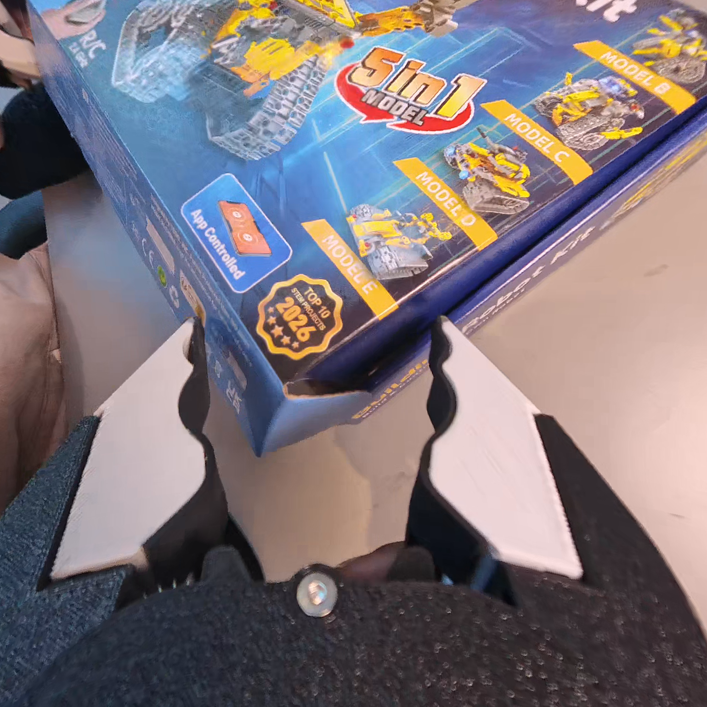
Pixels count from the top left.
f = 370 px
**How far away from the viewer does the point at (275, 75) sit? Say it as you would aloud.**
One hundred sixty-five millimetres.

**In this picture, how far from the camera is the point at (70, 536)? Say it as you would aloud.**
Fifty-eight millimetres.

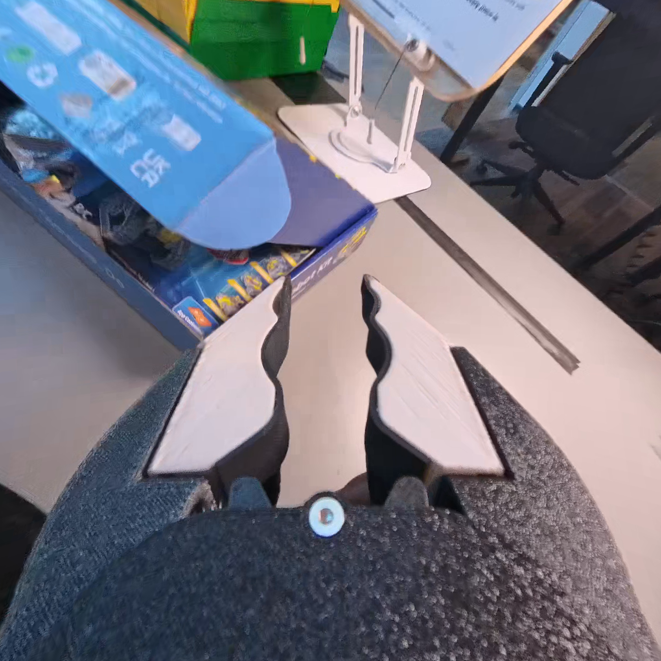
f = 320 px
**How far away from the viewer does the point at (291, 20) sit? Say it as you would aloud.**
Four hundred fifty-six millimetres.

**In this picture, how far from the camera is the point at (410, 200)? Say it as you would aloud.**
Four hundred forty-eight millimetres.

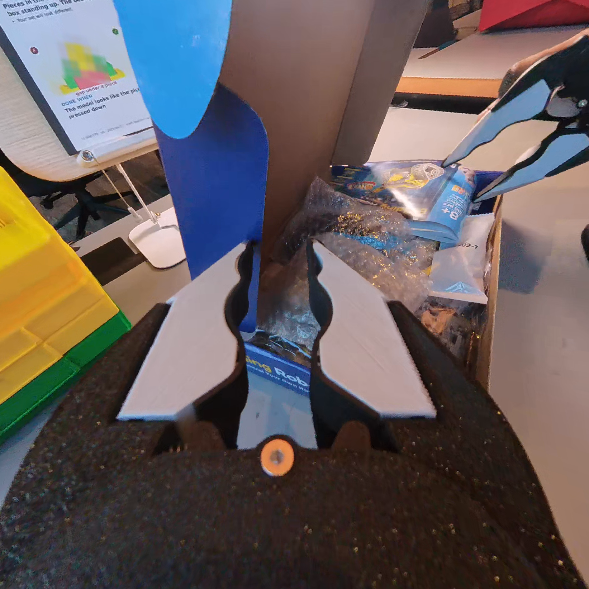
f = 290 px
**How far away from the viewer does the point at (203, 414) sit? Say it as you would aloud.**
Sixty-six millimetres.

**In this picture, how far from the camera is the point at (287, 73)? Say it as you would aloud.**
One hundred seventy-seven millimetres.

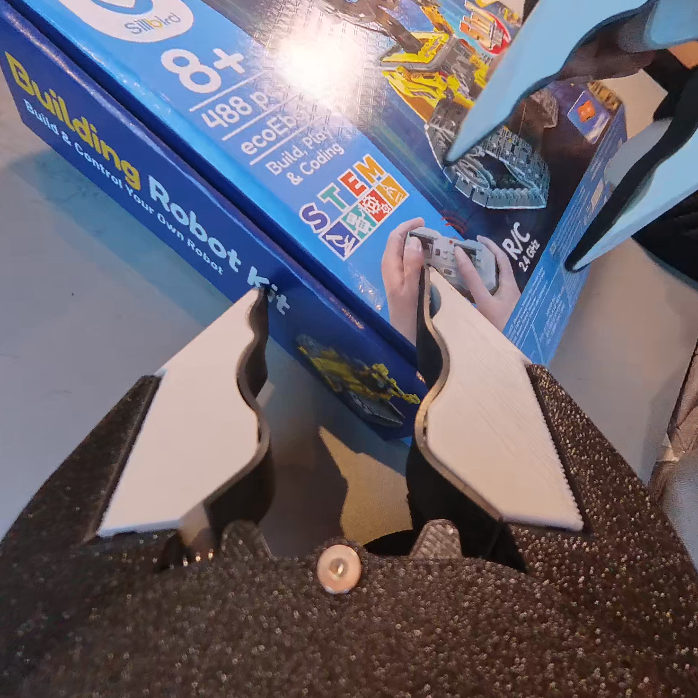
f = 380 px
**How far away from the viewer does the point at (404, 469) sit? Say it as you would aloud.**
One hundred eighty-four millimetres.

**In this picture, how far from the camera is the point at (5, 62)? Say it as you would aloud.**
One hundred forty-three millimetres.

